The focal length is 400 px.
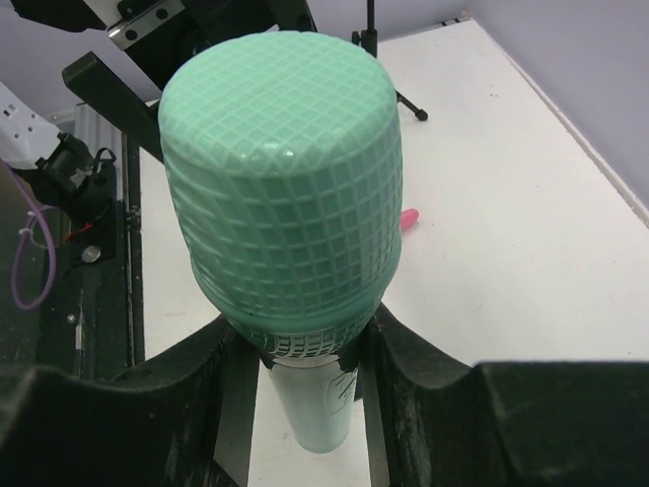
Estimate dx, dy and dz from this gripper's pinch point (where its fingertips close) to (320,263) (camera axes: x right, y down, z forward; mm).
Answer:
(5, -16, -75)

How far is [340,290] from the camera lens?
0.265 feet

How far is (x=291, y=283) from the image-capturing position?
7.6cm

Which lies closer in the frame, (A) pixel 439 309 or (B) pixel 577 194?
(A) pixel 439 309

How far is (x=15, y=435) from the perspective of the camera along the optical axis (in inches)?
1.34

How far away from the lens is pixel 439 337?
0.497m

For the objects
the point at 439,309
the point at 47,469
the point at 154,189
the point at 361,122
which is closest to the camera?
the point at 47,469

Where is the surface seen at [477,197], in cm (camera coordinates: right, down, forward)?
(22.4, -7.2, 59.5)

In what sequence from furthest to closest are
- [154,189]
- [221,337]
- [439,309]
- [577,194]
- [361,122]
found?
[154,189]
[577,194]
[439,309]
[221,337]
[361,122]

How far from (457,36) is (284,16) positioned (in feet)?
2.328

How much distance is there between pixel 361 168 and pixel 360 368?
0.087 meters

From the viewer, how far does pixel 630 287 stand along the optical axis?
1.654ft

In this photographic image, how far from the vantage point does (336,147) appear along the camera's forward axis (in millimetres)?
60

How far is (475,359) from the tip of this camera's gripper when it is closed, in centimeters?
39.6

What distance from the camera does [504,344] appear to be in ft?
1.587

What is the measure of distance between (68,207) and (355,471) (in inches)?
21.35

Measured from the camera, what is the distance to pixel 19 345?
544 millimetres

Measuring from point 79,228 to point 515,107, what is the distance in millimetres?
751

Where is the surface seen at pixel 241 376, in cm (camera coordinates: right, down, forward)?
(-2.2, 3.4, 10.2)

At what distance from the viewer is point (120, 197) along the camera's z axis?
26.24 inches

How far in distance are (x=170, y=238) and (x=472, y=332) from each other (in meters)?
0.454

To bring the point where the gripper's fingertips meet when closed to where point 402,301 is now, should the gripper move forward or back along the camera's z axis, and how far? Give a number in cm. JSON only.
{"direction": "forward", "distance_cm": 37.6}

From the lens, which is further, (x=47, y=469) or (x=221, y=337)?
(x=221, y=337)

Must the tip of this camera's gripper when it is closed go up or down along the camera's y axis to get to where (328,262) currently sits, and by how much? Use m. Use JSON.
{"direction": "up", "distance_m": 0.017}

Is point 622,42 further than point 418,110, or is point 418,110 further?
point 418,110

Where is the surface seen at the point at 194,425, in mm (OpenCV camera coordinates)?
(-23, 31, 67)

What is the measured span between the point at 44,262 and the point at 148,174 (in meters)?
0.212
